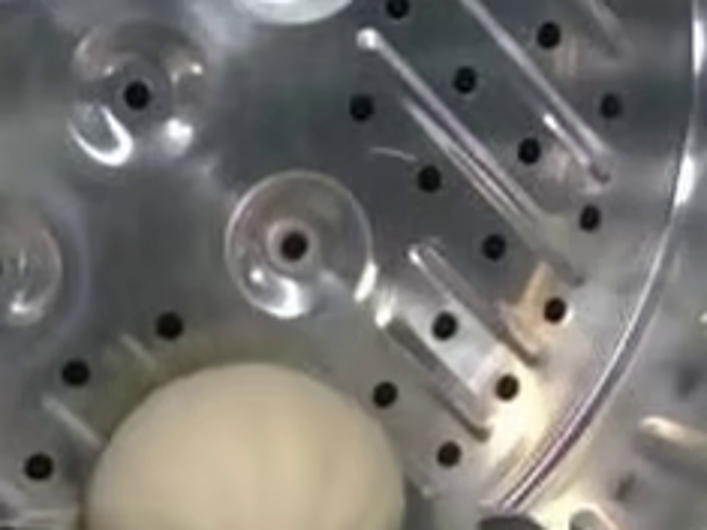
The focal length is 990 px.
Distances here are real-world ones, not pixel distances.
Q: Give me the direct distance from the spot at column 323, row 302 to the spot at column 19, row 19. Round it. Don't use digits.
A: Nine centimetres.
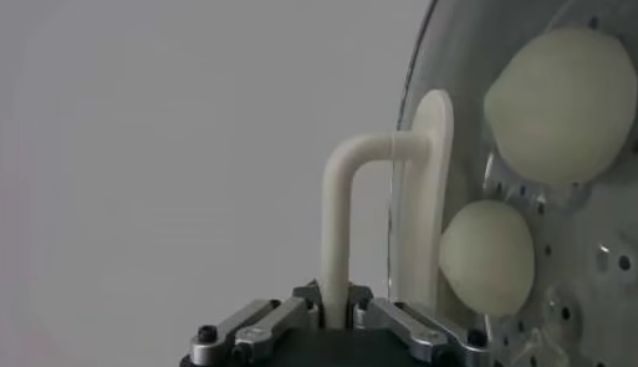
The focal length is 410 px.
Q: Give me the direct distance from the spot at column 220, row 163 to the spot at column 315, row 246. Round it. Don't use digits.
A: Sixteen centimetres.
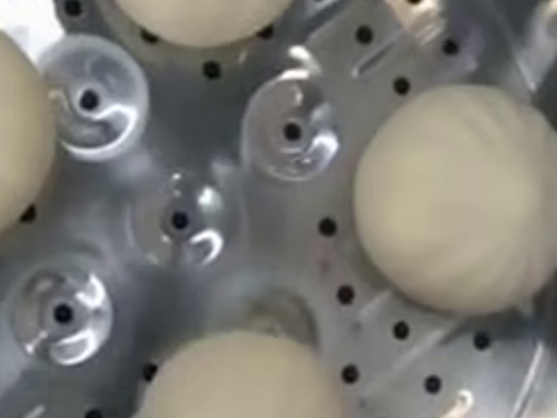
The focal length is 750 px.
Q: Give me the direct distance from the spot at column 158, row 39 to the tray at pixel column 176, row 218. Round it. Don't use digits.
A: Six centimetres.
